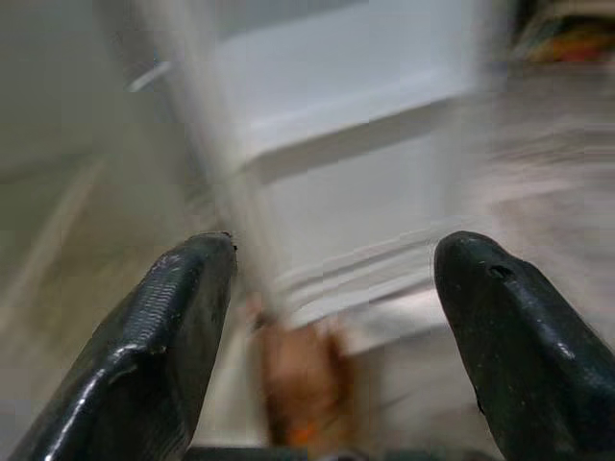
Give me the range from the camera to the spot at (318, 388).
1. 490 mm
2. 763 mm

2.

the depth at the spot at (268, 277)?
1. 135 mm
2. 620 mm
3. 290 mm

2.

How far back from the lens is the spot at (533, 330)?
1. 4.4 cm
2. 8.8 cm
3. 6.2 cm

3.

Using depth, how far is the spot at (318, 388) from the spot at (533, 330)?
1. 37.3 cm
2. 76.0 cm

2.

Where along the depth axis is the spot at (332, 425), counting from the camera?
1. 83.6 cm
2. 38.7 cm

1.

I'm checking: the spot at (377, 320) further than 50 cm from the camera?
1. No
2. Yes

2.

